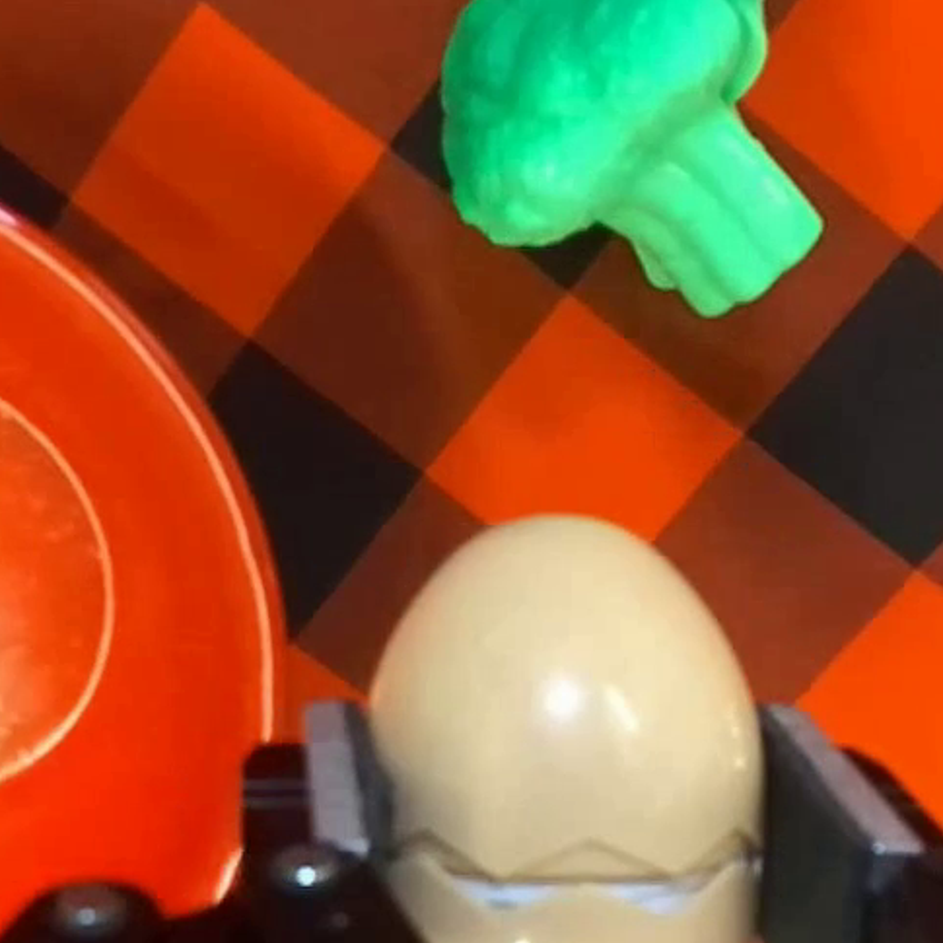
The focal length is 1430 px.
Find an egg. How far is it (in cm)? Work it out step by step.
Location: (568, 765)
Edge pixels: (396, 836), (758, 789)
Apparent size = √((758 - 396)² + (836 - 789)²) = 365 px
Actual size ≈ 3.9 cm
Depth = focal length × actual size / apparent size = 1430 × 3.9 / 365 = 15.3 cm
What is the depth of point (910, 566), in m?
0.255
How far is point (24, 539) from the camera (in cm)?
27.0
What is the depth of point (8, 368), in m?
0.254
